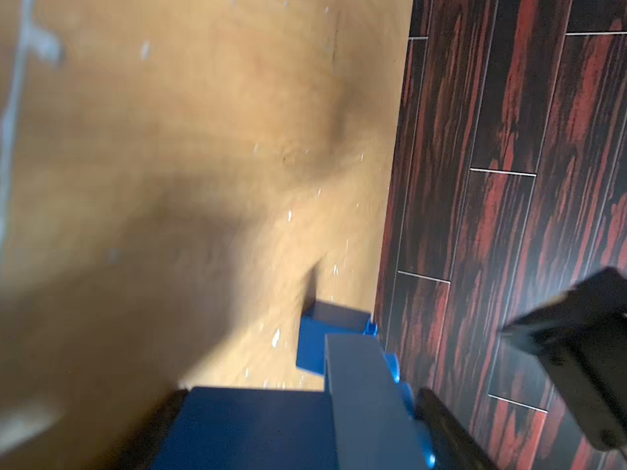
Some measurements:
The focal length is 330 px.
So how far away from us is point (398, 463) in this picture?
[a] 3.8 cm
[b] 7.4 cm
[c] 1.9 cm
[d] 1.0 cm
[b]
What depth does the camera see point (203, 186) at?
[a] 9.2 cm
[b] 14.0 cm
[a]
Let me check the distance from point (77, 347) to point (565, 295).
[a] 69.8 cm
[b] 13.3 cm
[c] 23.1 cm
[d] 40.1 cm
[c]
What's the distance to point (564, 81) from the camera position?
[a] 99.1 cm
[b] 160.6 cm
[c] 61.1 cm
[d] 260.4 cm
[c]
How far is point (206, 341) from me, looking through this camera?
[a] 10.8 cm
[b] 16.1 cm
[a]
